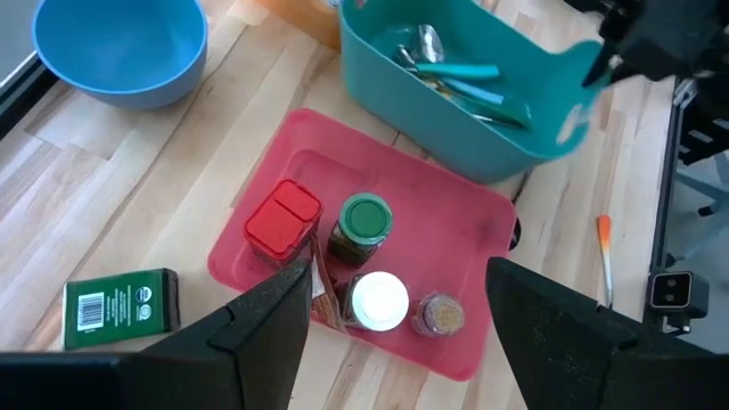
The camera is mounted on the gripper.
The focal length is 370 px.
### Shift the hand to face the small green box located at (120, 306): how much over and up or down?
Left 0.224 m, down 0.132 m.

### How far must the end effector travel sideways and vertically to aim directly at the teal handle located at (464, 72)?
Right 0.112 m, up 0.059 m.

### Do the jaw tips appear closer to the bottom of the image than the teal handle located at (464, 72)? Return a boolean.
True.

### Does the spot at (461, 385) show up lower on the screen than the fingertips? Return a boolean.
True.

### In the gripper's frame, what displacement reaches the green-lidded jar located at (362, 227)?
Left 0.015 m, down 0.060 m, forward 0.177 m.

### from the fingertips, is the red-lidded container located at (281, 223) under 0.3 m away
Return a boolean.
True

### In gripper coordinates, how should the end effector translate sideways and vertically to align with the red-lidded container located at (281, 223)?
Left 0.083 m, down 0.063 m.

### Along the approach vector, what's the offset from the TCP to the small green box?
0.170 m.

